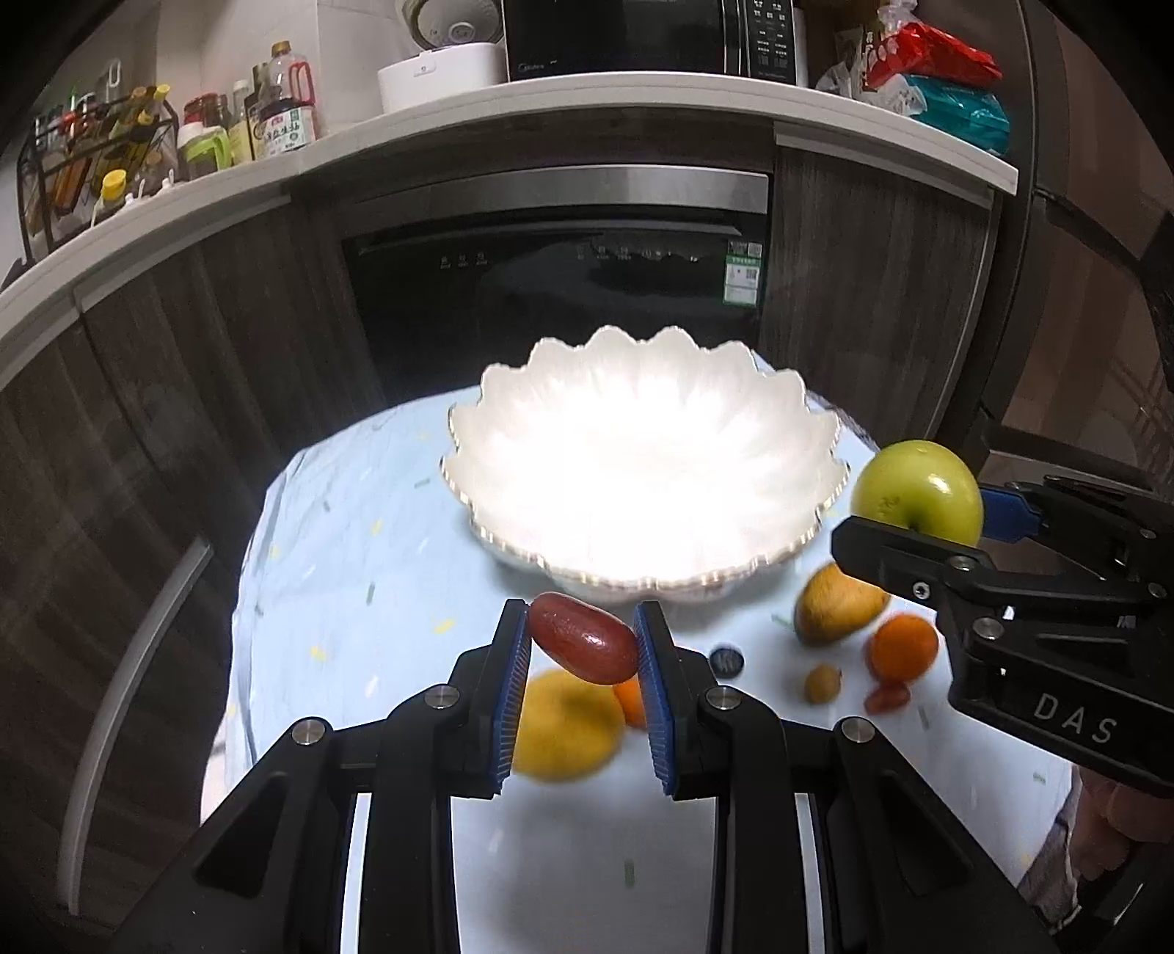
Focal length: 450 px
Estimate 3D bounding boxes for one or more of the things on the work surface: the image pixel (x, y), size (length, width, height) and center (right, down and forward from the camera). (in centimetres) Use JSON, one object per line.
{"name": "small brown fruit", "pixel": [822, 685], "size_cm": [2.0, 1.9, 2.1], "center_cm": [13.3, 11.9, 21.1]}

